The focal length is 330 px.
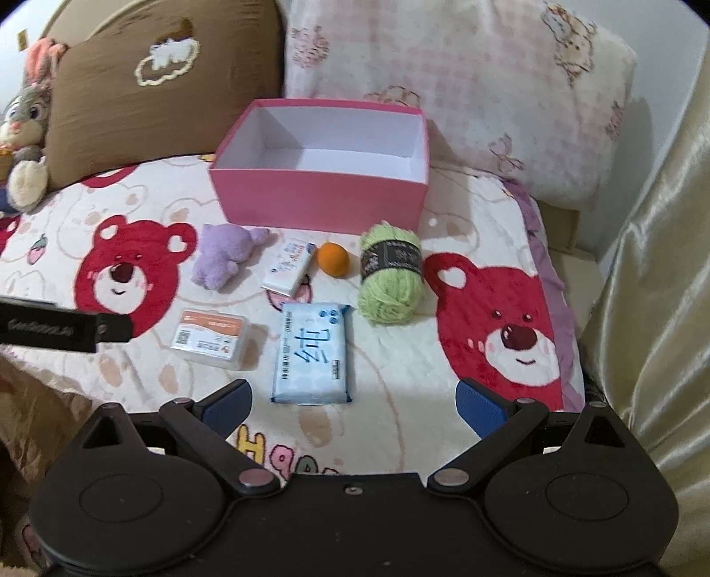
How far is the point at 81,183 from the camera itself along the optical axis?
0.49m

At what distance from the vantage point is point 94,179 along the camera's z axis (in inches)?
19.50

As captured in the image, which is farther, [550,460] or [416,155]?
[416,155]

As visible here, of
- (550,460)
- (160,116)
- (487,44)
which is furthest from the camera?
(160,116)

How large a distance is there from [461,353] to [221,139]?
0.51 meters

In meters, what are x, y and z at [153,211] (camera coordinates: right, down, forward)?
(-0.331, -0.161, 0.461)

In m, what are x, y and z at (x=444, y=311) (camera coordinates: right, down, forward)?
(0.113, 0.004, 0.396)

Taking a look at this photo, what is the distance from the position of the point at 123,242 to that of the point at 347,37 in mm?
473

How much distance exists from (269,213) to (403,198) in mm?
176

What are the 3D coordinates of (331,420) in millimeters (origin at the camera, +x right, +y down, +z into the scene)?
(-22, 115, 330)

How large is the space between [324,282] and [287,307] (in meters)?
0.06

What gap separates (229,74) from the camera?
0.41 m

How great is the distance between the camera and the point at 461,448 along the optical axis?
12.57 inches

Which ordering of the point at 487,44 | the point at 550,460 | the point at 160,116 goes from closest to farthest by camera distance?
1. the point at 550,460
2. the point at 487,44
3. the point at 160,116

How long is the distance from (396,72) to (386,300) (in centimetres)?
37.6

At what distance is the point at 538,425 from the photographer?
75 mm

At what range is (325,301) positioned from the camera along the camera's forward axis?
39.2cm

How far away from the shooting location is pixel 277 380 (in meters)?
0.34

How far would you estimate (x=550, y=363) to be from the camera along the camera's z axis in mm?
365

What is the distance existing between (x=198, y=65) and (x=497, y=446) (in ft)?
1.96

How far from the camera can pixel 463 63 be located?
374 millimetres

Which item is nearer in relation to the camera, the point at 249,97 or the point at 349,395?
the point at 349,395

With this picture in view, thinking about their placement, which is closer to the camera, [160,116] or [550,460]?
[550,460]
